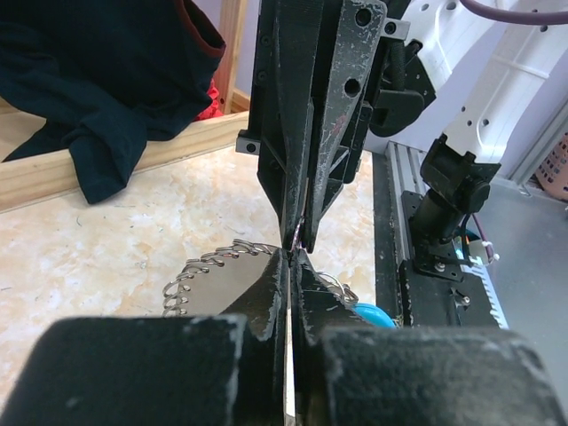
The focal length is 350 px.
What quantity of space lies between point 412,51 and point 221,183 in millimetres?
325

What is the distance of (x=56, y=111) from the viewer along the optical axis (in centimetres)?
42.1

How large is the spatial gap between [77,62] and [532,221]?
0.790 metres

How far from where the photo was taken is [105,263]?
365 mm

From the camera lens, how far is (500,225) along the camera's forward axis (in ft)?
2.008

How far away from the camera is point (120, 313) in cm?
32.5

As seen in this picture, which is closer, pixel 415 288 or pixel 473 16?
pixel 473 16

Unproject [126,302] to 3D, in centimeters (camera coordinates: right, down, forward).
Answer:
(-15.8, 8.6, 33.6)

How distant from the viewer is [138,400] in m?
0.030

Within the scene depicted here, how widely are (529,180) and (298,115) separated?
0.813 m

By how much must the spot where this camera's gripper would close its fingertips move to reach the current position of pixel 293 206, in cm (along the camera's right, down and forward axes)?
(0.1, -2.2, 0.2)

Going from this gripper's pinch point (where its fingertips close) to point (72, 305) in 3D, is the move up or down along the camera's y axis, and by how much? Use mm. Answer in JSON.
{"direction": "down", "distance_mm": 67}

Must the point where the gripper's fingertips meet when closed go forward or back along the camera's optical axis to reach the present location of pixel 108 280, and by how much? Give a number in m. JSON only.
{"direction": "forward", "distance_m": 0.200}

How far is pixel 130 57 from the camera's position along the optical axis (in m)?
0.435

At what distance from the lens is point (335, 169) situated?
0.207m

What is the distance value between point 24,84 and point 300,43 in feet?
1.388

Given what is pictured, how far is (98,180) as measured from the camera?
0.414 m

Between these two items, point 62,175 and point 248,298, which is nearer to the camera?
point 248,298

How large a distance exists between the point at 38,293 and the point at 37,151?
226 millimetres

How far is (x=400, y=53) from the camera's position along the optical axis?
0.897ft

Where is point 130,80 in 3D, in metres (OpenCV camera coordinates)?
(-0.212, -0.179, 0.462)

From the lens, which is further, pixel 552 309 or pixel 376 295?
pixel 552 309

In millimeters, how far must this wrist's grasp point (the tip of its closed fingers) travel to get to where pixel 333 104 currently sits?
73

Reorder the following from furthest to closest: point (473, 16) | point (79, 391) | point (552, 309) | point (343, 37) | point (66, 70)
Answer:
point (552, 309), point (66, 70), point (473, 16), point (343, 37), point (79, 391)

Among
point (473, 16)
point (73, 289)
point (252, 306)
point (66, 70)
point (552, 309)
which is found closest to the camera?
point (252, 306)

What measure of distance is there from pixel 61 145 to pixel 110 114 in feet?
0.236

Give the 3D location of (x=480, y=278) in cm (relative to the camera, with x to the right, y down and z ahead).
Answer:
(26.7, 9.0, 47.8)
